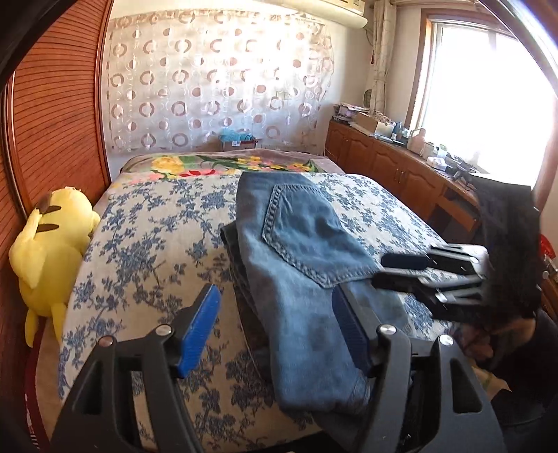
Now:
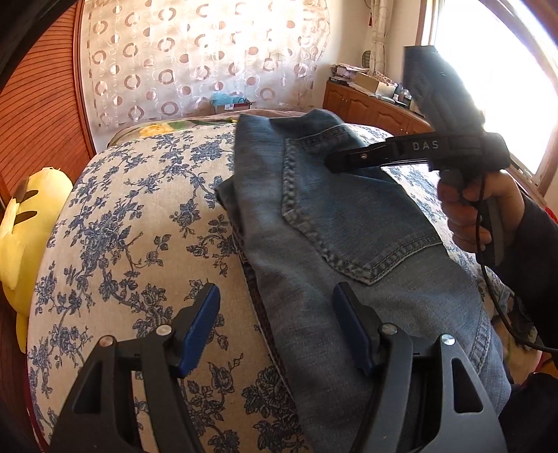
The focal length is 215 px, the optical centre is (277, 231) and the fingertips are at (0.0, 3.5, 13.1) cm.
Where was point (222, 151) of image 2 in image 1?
[225, 201]
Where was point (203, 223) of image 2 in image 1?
[209, 258]
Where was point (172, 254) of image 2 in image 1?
[187, 277]
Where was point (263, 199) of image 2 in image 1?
[254, 235]
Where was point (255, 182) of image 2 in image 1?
[249, 224]
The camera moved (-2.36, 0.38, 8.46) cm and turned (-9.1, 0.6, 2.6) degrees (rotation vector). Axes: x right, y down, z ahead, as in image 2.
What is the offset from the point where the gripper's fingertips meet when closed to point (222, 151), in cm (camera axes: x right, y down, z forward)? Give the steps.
Same point in image 1: (225, 201)
Lens distortion: too large to triangulate
Depth by eye ≈ 28.4 cm
Right of the camera ≈ -7.8 cm
Down from the camera ≈ -11.5 cm
Offset = (right, down, depth) − fingertips = (-7.8, -11.5, 28.4) − (0.0, 3.5, 13.1) = (-7.8, -15.0, 15.3) cm
Is that point where the fingertips would close? no
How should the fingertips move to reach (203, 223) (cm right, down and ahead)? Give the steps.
Same point in image 1: (209, 258)
Lens distortion: small
Without the rotation = (209, 258) rotated by (9.1, -0.6, -2.6) degrees = (208, 227)
Parallax in x = 208 − 203 = 5 px, too small to triangulate
Depth by eye ≈ 18.5 cm
Right of the camera ≈ -6.6 cm
Down from the camera ≈ -0.8 cm
Offset = (right, down, depth) − fingertips = (-6.6, -0.8, 18.5) − (0.0, 3.5, 13.1) = (-6.6, -4.3, 5.4) cm
Is that point where the fingertips would close? no
